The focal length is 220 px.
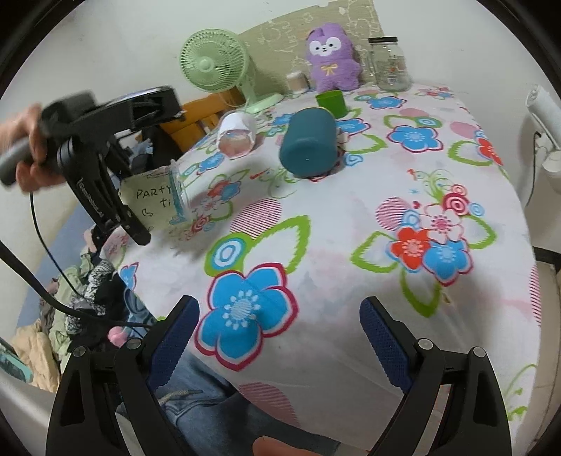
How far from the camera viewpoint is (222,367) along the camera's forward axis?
137 millimetres

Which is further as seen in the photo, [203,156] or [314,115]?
[203,156]

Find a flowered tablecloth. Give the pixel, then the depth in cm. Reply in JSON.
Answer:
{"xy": [350, 217], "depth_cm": 18.4}

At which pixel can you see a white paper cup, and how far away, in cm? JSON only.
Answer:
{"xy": [236, 135], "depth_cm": 33.8}

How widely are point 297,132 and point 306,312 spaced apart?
188 millimetres

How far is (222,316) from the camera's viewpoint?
0.167 m

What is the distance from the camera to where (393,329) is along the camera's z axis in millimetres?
77

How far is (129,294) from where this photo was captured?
2.032ft

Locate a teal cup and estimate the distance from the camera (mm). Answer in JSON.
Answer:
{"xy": [308, 145], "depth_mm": 207}

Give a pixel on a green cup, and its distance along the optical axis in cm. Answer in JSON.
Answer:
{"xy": [331, 101], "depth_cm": 31.8}

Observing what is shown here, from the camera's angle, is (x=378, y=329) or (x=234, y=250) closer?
(x=378, y=329)

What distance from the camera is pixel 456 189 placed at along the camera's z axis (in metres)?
0.153

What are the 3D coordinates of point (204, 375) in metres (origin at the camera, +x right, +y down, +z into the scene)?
(-0.121, 0.220, 0.284)

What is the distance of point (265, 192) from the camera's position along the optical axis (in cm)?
26.0

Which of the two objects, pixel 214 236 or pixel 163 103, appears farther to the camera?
pixel 214 236

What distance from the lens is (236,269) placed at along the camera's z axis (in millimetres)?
195

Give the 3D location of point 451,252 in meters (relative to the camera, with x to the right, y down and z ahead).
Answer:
(0.129, 0.009, 0.124)

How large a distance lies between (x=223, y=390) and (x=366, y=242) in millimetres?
308

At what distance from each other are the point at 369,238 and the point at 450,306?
0.277ft

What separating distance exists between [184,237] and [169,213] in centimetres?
7.7

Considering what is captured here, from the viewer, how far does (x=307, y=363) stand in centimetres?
12.1
